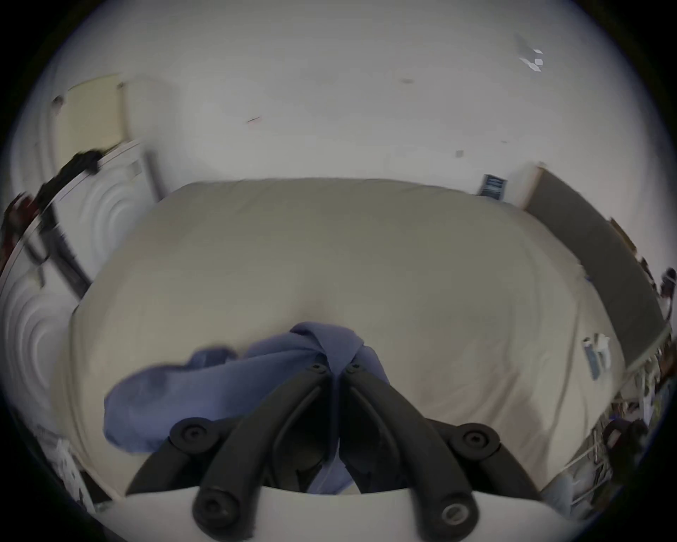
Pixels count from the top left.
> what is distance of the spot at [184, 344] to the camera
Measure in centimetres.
Around 26.8 cm.
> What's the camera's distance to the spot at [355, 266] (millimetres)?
Around 420 mm.
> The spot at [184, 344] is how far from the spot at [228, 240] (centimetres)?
Around 28.5 cm.
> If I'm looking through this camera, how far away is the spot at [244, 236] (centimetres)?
Around 47.6 cm.
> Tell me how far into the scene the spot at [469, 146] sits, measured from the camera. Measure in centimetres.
Around 73.0 cm.
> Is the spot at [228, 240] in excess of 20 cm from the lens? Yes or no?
Yes.
